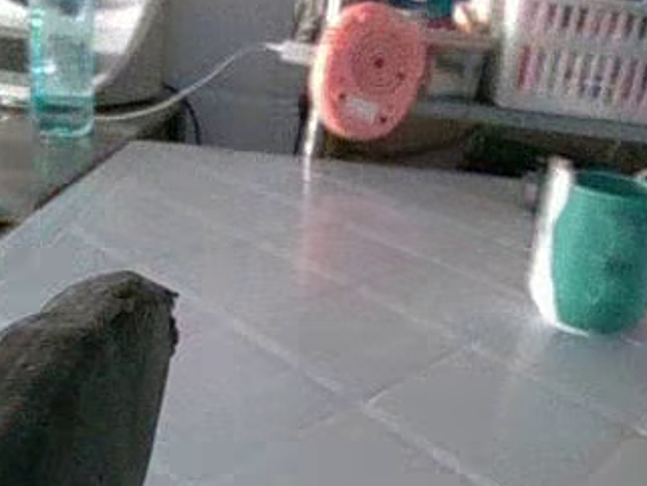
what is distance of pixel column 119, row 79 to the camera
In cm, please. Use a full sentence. From the lens, pixel column 119, row 79 is about 108.8 cm away.
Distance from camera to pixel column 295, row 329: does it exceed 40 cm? Yes.
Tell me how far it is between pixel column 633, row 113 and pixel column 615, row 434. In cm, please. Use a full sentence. The real-world distance between pixel column 633, row 113 and pixel column 615, row 434 is approximately 68.5 cm.
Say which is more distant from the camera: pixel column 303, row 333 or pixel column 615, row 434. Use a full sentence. In this photo, of pixel column 303, row 333 and pixel column 615, row 434, the more distant one is pixel column 303, row 333.
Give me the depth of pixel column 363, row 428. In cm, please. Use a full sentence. The z-distance from the camera to pixel column 363, row 428 is 37.6 cm.
